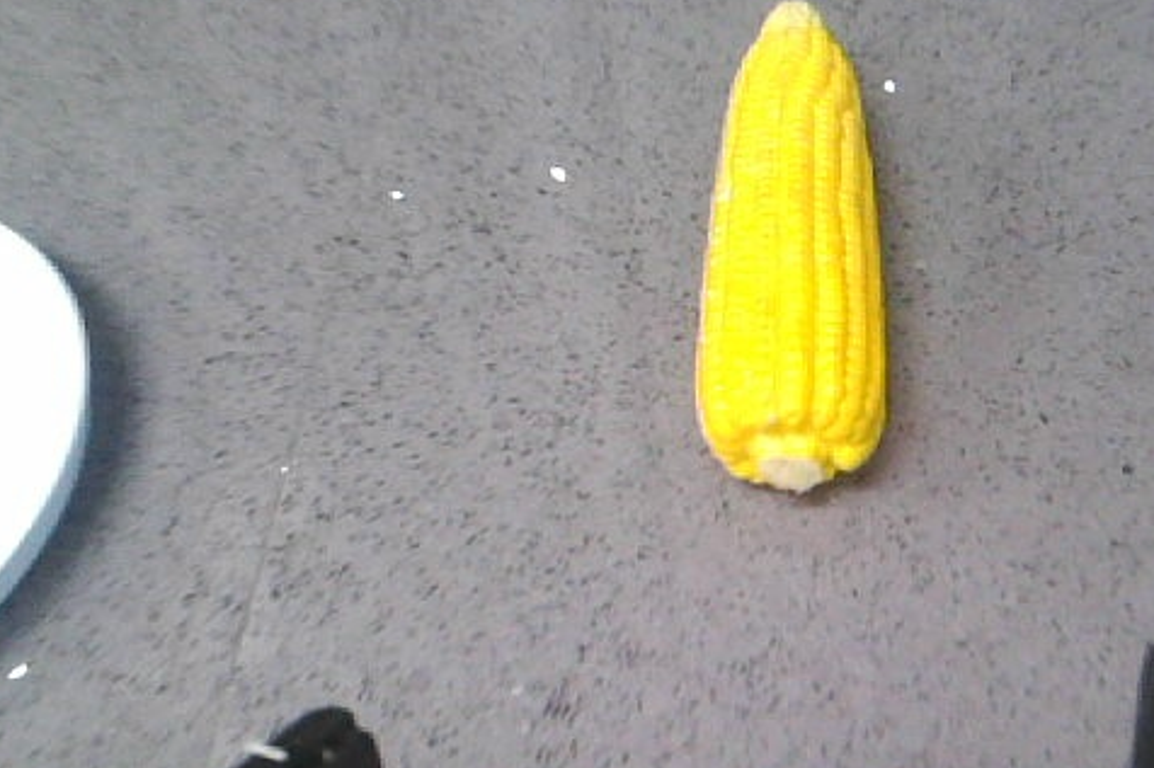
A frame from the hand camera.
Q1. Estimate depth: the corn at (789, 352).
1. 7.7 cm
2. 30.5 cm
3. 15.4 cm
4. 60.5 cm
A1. 2.

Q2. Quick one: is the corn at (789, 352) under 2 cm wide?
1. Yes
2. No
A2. 2.

